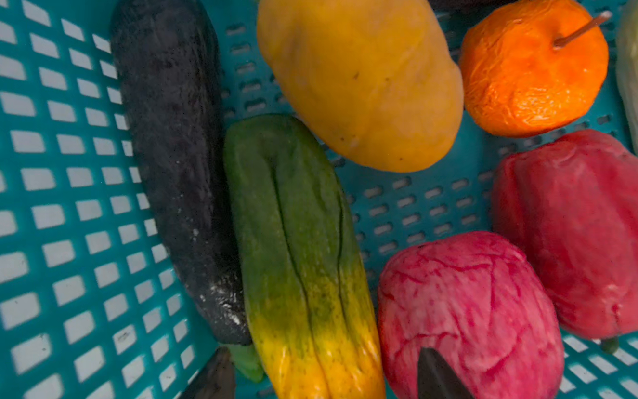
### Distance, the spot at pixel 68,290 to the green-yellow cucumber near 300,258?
7.0 centimeters.

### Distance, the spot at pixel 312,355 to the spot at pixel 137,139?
9.8 centimeters.

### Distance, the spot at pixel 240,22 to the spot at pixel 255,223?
9.8 centimeters.

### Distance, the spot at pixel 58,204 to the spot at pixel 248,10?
11.3 centimeters.

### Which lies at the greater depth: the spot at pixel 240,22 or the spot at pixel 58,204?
The spot at pixel 240,22.

